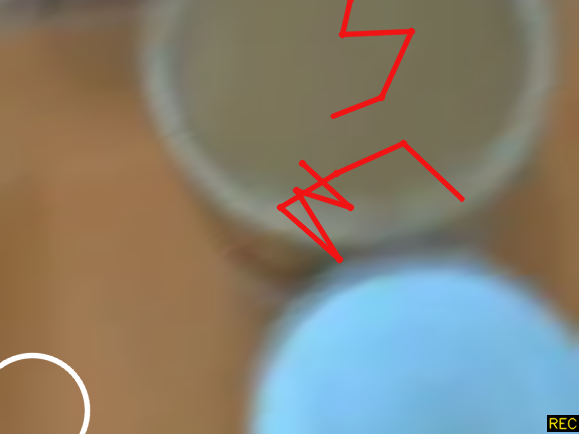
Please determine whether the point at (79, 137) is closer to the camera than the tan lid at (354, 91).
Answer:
No.
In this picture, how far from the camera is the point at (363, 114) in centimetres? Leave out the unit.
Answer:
13.4
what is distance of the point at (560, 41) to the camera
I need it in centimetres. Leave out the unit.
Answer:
25.6
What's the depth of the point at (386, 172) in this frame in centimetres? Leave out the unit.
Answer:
13.1
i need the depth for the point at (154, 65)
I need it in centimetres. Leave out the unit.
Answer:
13.7
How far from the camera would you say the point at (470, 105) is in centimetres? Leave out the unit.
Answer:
13.3
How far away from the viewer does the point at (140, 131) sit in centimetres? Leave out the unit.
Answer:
25.6
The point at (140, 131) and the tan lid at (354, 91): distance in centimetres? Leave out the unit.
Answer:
13.1
